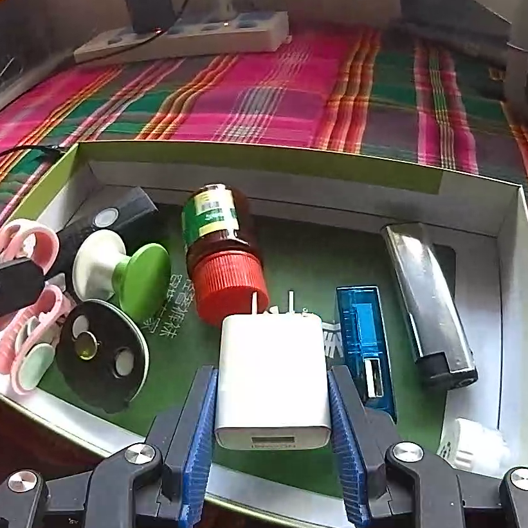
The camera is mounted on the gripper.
If a point cloud filter discards everything nearer than a cutoff distance, which of the white power strip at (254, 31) or the red-capped jar could survive while the other is cut? Answer: the white power strip
When painting this scene from back to front, would the white power strip be painted before the red-capped jar? Answer: yes
